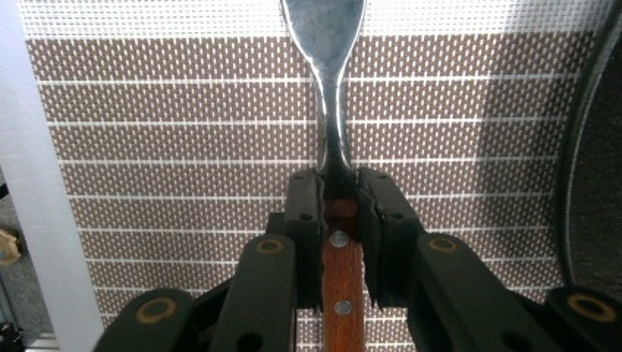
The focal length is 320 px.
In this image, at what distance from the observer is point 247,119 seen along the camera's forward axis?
0.328 ft

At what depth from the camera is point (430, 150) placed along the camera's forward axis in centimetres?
10.3

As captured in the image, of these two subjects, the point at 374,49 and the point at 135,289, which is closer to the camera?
the point at 374,49

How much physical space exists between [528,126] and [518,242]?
0.04m

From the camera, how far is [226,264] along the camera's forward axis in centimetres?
11.9

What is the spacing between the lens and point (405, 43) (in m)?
0.09

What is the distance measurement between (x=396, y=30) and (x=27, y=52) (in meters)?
0.11

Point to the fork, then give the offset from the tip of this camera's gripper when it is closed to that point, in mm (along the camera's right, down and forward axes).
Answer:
(327, 94), offset (-4, -30, -28)

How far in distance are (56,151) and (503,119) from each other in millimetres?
145

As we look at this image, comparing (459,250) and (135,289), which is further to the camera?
(135,289)

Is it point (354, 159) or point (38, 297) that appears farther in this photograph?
point (38, 297)

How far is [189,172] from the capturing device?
106 millimetres

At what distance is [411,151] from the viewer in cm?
10.3

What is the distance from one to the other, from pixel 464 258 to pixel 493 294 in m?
0.01

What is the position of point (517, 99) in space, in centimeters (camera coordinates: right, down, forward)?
(6.3, -2.4, 9.7)

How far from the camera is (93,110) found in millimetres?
100

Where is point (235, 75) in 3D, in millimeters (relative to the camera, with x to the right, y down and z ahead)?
(-22, -30, 95)

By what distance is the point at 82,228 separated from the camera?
0.11m
